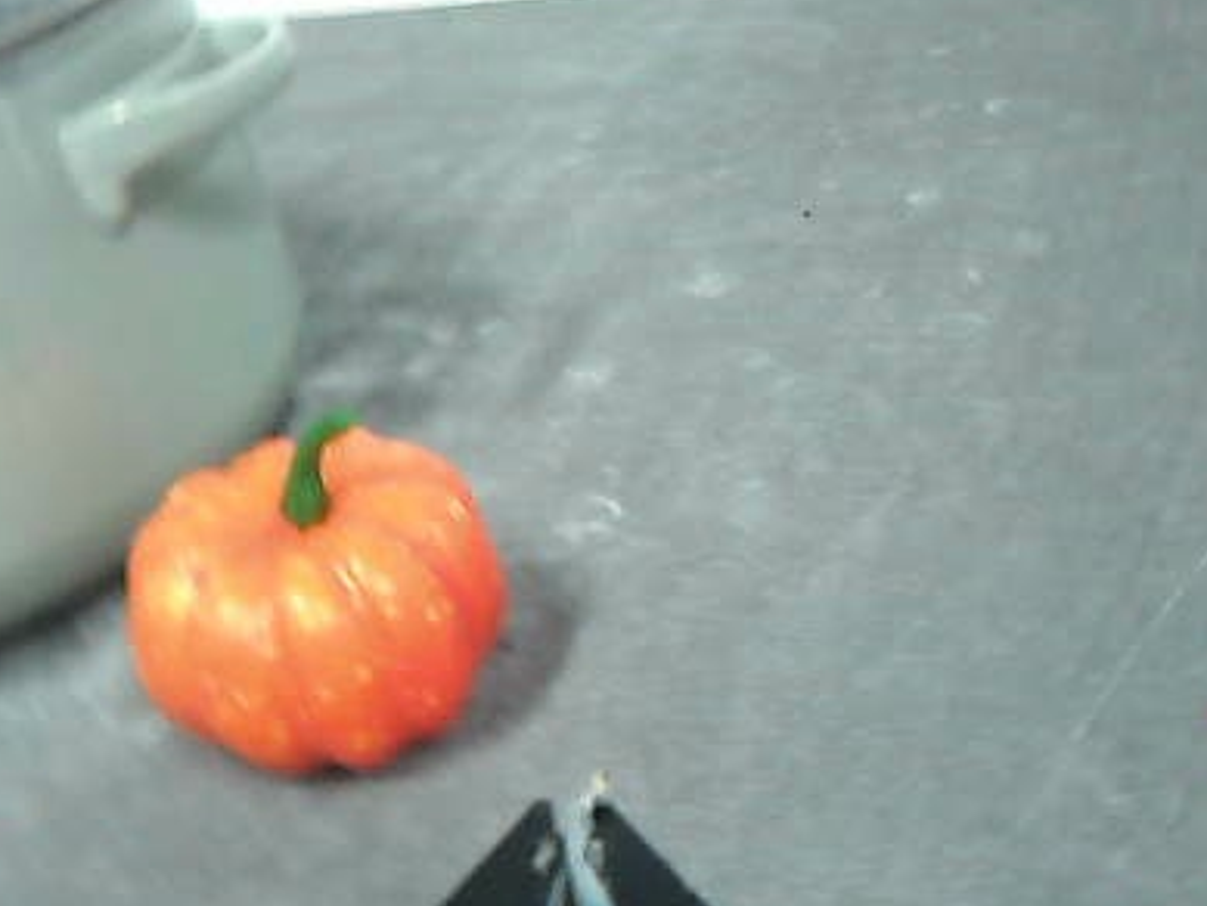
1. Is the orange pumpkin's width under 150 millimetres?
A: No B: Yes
B
